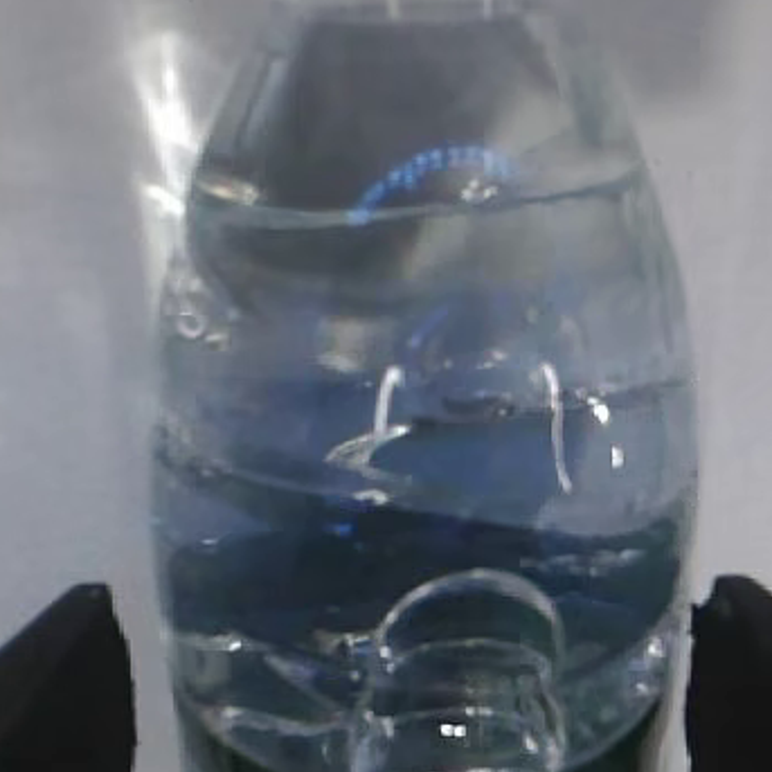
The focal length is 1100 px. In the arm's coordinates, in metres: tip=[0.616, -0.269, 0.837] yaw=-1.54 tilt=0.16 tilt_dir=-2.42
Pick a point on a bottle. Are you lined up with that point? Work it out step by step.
Bottle: pixel (453, 248)
Spot straight below the gripper: (407, 612)
Error right in the picture ≈ 0.012 m
Error up in the picture ≈ 0.025 m
Picture right, in the arm's axes = (cos(yaw), sin(yaw)) = (cos(-1.54), sin(-1.54)) = (0.031, -1.000)
Picture up, in the arm's axes = (-sin(yaw), cos(yaw)) = (1.000, 0.031)
Move = error right × picture right + error up × picture up = 0.012 × (0.031, -1.000) + 0.025 × (1.000, 0.031) = (0.025, -0.011) m
New position = tip + move = (0.616, -0.269) + (0.025, -0.011) = (0.641, -0.280) m
Distance to move = √(0.025² + (-0.011)²) = 0.027 m
Lined up (within 0.02 m)? 0.027 ≥ 0.02, so no
